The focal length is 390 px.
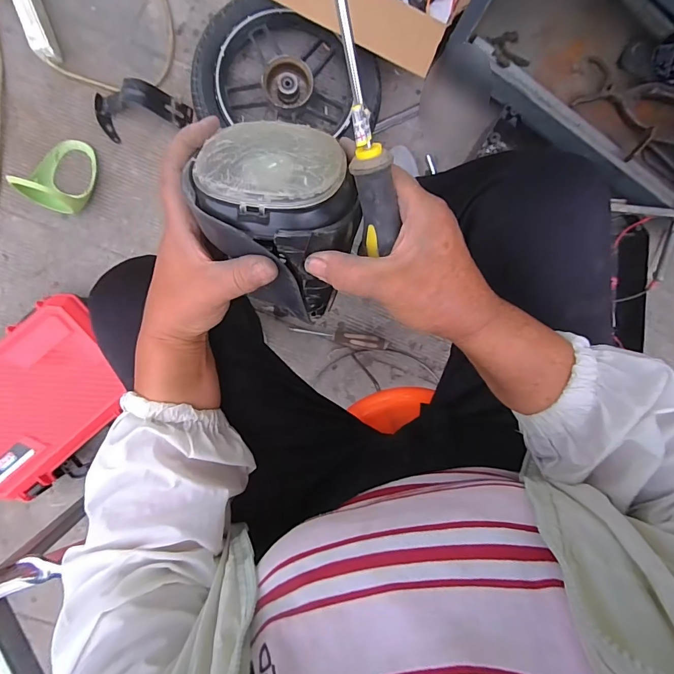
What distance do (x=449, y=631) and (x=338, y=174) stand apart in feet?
0.854

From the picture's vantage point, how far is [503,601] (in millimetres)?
197

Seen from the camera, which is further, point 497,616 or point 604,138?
point 604,138

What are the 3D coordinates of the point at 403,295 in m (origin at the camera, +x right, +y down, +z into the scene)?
(0.042, -0.026, 0.245)

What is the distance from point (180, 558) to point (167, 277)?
0.688 ft

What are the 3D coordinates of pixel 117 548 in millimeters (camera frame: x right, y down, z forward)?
(-162, 156, 287)

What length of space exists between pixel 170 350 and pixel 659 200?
2.958 feet

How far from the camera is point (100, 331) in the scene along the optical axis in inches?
14.41

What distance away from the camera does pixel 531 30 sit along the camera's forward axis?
76.4 cm

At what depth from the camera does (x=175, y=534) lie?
286 millimetres

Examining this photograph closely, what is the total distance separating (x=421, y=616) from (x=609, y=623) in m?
0.085

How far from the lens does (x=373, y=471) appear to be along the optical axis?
38.9 cm

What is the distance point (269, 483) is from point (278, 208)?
284mm

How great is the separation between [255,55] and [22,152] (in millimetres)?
520

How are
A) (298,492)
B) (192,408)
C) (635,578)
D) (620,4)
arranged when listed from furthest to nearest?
(620,4) → (298,492) → (192,408) → (635,578)

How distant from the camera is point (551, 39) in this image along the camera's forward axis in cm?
76.6

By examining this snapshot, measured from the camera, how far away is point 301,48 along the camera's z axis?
791mm

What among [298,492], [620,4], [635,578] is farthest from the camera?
[620,4]

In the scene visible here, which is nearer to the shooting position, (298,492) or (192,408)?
(192,408)

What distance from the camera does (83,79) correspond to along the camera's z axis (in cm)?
77.6

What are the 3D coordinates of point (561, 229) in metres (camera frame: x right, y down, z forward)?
(0.223, -0.107, 0.387)

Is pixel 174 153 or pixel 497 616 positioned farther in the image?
pixel 174 153

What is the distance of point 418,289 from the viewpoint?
0.799 feet
